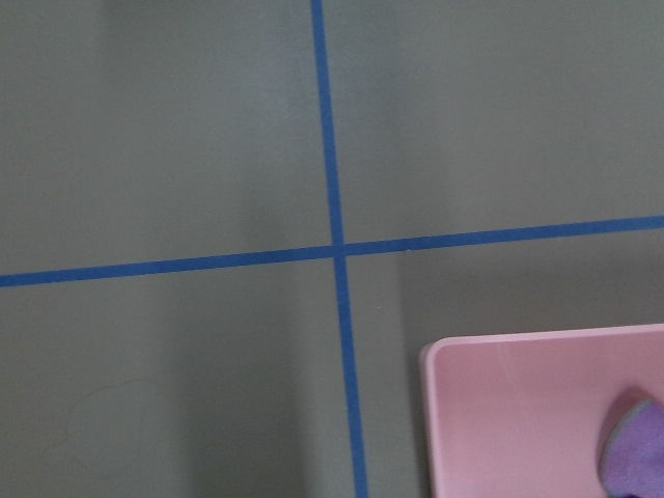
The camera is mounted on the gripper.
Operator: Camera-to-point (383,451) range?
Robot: About 367 millimeters
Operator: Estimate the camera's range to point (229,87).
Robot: About 414 millimeters
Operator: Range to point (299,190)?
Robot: About 399 millimeters
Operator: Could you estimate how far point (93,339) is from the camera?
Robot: About 388 millimeters
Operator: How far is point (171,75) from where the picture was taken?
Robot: About 417 millimeters
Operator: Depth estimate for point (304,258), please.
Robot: About 390 millimeters
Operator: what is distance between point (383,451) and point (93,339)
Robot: About 247 millimeters
